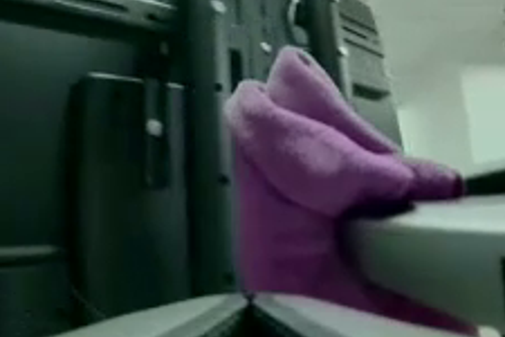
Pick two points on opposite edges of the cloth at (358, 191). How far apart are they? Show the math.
True size: about 8.3 cm
Opposite edges: (235, 197), (466, 186)
Size in pixels = sqrt((466 - 235)^2 + (197 - 186)^2) = 231 px
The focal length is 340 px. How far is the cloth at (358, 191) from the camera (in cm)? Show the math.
Depth = focal length * true size / size in pixels = 340 * 8.3 / 231 = 12.2 cm
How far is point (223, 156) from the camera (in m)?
0.316
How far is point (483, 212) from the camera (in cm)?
8.0
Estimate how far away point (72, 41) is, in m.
0.380
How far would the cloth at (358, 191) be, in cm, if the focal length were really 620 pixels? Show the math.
Depth = focal length * true size / size in pixels = 620 * 8.3 / 231 = 22.3 cm
